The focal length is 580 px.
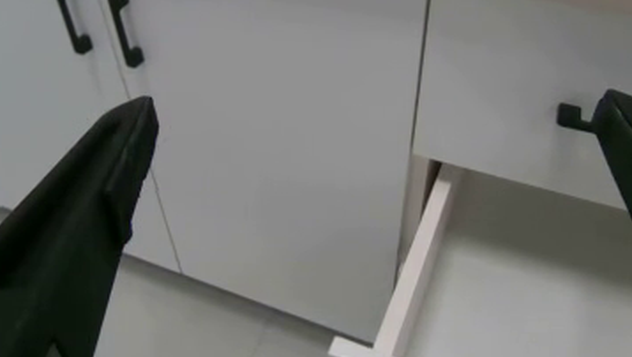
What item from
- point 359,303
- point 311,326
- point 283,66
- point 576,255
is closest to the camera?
point 283,66

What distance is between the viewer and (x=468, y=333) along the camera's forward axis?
26.99 inches

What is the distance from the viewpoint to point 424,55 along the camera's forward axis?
552mm

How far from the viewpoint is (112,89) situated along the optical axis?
2.507 feet

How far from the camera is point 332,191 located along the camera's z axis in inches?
28.69

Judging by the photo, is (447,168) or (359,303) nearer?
(447,168)

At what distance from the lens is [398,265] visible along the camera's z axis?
78.8 centimetres

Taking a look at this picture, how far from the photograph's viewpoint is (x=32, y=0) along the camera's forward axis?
0.713 m

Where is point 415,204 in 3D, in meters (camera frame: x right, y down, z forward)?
(0.122, 0.031, 0.696)

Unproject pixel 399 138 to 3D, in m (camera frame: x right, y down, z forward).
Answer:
(0.094, -0.044, 0.632)

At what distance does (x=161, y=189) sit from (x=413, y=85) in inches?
18.03

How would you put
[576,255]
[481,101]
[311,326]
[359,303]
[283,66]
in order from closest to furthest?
[481,101] → [283,66] → [576,255] → [359,303] → [311,326]

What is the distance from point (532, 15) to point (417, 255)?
263mm

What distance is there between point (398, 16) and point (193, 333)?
730mm

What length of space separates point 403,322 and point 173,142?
0.403 metres

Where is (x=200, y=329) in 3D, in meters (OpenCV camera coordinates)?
(-0.204, 0.269, 1.051)

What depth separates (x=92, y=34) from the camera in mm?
711

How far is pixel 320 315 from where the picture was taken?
3.056 ft

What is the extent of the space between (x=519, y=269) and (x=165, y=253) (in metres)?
0.578

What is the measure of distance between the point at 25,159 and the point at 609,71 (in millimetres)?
884

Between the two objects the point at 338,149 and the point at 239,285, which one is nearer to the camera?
the point at 338,149

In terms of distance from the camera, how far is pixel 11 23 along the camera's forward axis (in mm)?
758

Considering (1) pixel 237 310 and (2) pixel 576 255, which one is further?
(1) pixel 237 310
